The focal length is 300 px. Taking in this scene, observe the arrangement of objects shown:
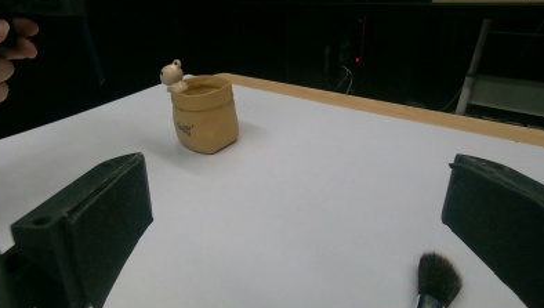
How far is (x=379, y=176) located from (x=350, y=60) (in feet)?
5.942

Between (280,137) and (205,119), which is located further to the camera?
(280,137)

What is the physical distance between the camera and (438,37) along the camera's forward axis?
1.518 m

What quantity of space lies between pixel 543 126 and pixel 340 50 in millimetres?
1116

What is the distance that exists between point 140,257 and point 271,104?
1.060ft

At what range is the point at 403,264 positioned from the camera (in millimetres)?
213

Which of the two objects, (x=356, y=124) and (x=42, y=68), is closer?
(x=356, y=124)

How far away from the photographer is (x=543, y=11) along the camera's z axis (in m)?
0.818

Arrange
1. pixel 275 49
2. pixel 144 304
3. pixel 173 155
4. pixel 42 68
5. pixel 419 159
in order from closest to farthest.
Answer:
pixel 144 304 < pixel 419 159 < pixel 173 155 < pixel 42 68 < pixel 275 49

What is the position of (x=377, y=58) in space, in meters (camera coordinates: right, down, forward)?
(0.621, -0.561, 1.766)

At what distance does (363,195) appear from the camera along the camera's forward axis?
282 mm

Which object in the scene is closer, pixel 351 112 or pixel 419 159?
pixel 419 159

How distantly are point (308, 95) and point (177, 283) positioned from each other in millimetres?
424

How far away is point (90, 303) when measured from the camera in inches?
2.48

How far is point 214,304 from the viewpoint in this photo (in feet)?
0.649

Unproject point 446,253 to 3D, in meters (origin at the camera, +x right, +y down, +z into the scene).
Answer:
(0.128, 0.073, 0.218)

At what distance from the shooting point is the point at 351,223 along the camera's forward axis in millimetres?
252

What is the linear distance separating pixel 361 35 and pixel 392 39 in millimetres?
324

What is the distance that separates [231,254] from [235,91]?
37.9cm

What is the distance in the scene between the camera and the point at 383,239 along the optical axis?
0.234 meters

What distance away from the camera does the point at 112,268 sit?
70 millimetres

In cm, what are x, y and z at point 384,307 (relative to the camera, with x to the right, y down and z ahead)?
(7.1, 9.6, 18.7)

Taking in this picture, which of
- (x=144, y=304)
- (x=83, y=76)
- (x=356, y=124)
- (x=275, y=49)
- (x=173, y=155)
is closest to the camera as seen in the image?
(x=144, y=304)
